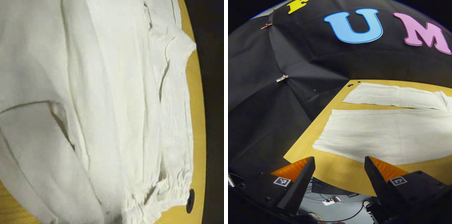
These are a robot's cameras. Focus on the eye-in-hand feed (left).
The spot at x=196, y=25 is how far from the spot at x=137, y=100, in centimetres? 46.4
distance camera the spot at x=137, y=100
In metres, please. 0.226
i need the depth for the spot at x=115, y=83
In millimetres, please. 203
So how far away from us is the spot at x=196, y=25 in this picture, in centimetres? 54.5
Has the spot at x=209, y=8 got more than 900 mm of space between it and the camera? No.
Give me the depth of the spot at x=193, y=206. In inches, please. 16.7
